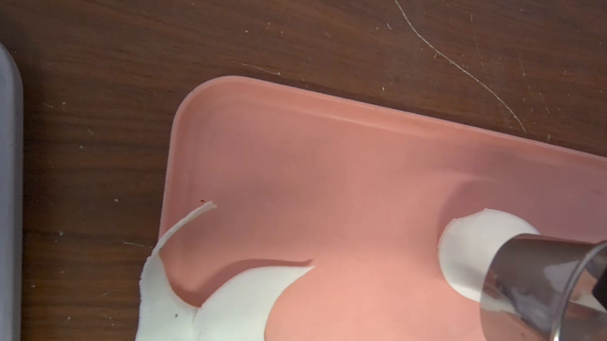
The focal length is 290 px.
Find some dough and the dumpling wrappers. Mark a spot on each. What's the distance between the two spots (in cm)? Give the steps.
Dough: at (205, 325), depth ≈ 16.2 cm
Dumpling wrappers: at (473, 251), depth ≈ 18.7 cm
Gap across the image ≈ 16.3 cm
Depth gap = 18.7 - 16.2 = 2.5 cm
Distance = √(gap across the image² + depth gap²) = √(16.3² + 2.5²) = 16.5 cm
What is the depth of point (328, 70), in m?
0.200
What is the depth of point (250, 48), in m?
0.187
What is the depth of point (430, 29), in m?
0.224
